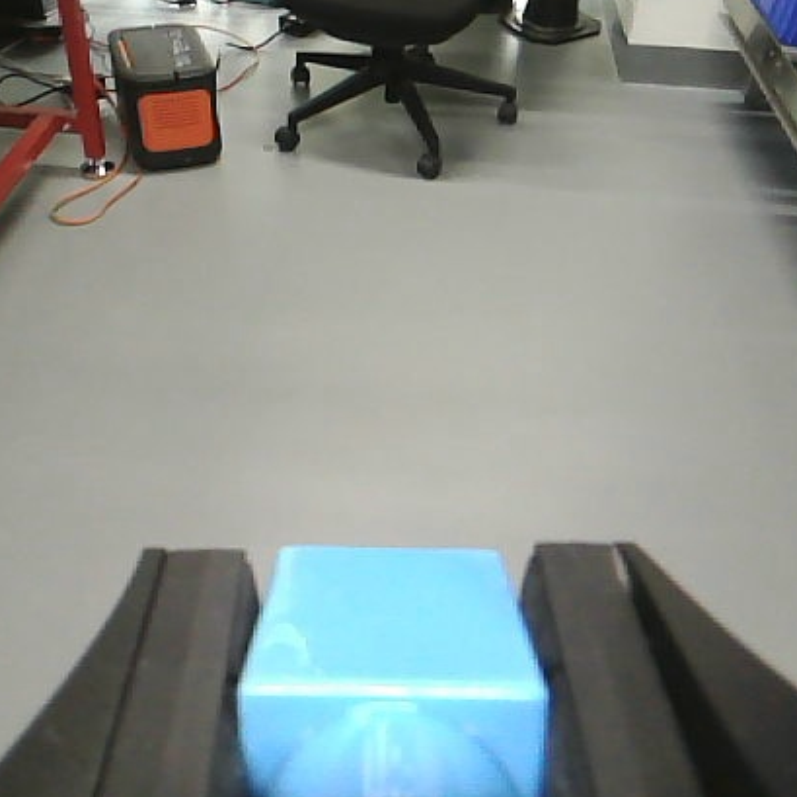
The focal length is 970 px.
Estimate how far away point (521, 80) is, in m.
2.808
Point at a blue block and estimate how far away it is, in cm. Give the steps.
Pixel: (392, 688)
Opposite edges: (240, 687), (546, 705)
Apparent size = √((546 - 240)² + (705 - 687)²) = 307 px
True size ≈ 3.0 cm
Depth = focal length · true size / apparent size = 970 · 3.0 / 307 = 9.5 cm
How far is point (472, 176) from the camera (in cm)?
237.0
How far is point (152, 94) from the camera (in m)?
2.194
